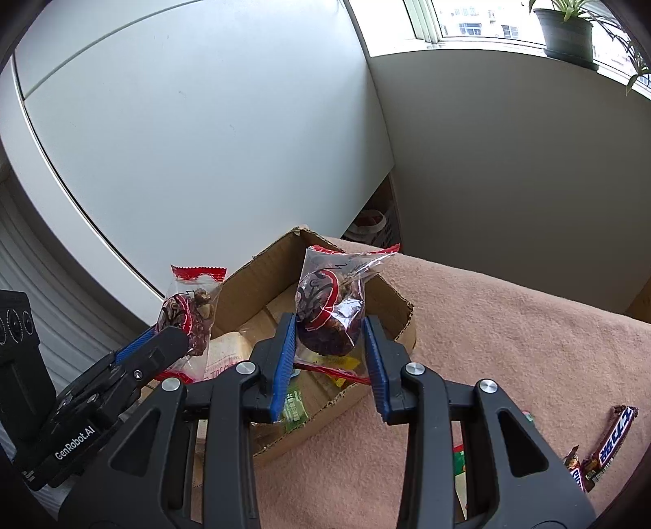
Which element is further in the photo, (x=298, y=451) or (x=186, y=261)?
(x=186, y=261)

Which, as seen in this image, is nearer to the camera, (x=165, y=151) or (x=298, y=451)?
(x=298, y=451)

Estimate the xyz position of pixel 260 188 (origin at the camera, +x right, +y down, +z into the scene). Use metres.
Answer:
(-0.096, -0.100, 0.348)

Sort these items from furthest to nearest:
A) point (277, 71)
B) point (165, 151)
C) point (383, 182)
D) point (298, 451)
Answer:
point (383, 182)
point (277, 71)
point (165, 151)
point (298, 451)

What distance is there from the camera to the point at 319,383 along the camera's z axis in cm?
20.1

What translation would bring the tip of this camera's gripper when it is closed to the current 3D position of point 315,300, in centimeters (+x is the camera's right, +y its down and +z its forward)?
(-0.6, -1.8, -2.1)

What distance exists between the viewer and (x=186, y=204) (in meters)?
0.26

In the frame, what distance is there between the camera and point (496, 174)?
0.48m

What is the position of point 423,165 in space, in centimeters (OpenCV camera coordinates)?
(25.9, -24.5, 60.2)

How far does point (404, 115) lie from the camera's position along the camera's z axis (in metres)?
0.53

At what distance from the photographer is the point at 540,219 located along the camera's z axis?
0.47 metres

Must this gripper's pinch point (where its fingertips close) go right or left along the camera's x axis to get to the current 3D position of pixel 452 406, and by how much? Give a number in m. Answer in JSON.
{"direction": "right", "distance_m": 0.038}

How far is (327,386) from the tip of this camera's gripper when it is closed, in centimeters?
10.2

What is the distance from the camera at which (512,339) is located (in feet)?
0.54

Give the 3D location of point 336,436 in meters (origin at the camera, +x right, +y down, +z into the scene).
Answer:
(0.008, 0.146, 0.166)

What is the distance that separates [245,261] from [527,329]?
360mm

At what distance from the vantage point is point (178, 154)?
0.24 metres

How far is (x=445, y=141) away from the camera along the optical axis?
1.692ft

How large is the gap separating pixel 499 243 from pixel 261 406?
0.76m

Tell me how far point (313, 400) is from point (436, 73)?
0.62 meters

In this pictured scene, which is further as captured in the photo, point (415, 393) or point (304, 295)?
point (304, 295)

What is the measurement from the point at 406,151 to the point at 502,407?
66.3 cm

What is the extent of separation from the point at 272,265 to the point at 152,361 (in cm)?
17.9

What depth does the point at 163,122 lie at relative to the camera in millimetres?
210

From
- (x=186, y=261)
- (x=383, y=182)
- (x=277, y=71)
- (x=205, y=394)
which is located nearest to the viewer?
(x=205, y=394)

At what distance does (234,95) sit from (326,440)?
401mm

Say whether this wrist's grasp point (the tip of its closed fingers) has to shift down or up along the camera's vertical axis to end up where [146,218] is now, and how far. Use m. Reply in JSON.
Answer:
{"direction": "up", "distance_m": 0.079}
